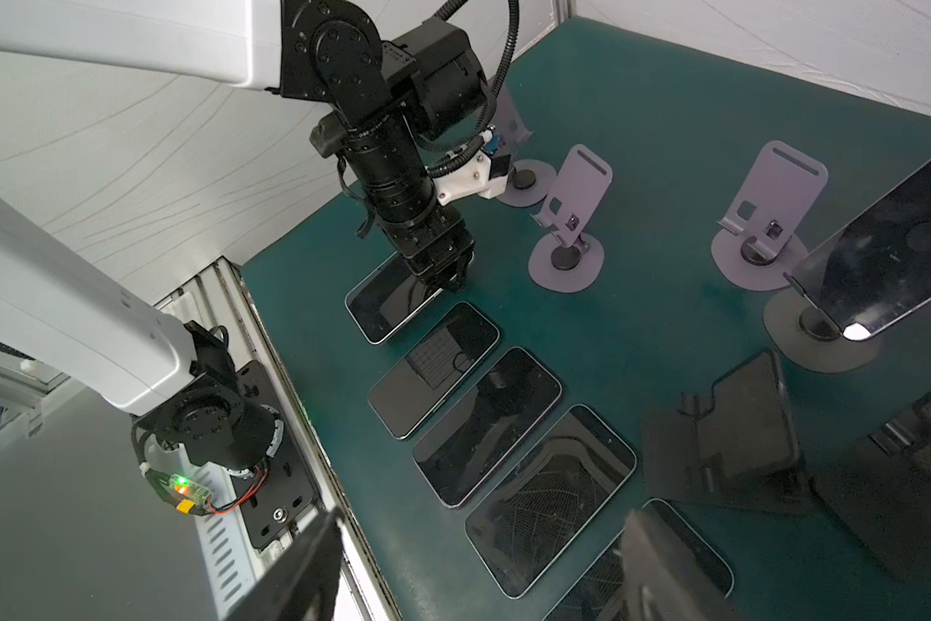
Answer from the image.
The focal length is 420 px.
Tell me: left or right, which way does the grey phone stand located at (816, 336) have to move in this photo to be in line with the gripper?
left
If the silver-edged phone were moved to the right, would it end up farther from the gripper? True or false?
false
